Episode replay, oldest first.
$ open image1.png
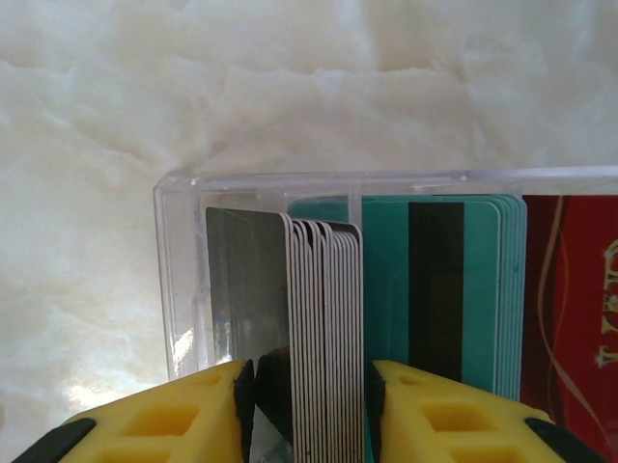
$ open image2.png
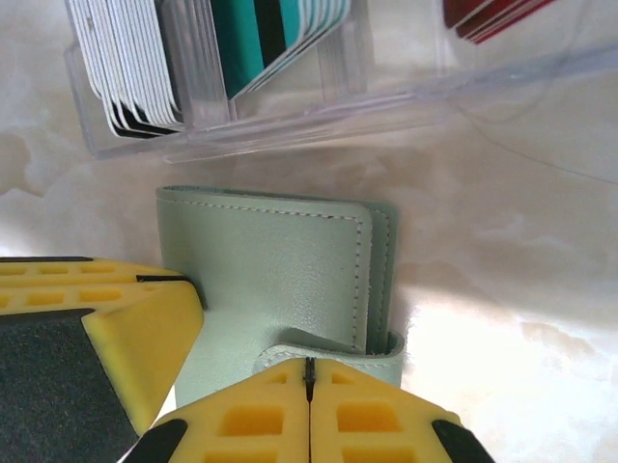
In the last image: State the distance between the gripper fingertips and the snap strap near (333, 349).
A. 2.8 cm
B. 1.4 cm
B
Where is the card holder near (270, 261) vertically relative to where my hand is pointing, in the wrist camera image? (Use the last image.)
Up: 1.9 cm.
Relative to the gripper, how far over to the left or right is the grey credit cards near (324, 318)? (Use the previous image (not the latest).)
Right: 0.2 cm.
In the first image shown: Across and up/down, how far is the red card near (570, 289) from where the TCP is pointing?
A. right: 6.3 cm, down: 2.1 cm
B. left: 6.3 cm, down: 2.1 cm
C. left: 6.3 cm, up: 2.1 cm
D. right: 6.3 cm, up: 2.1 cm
D
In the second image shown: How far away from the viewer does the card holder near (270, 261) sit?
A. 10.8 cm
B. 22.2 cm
A
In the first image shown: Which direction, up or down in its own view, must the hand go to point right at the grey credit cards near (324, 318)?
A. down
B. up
B
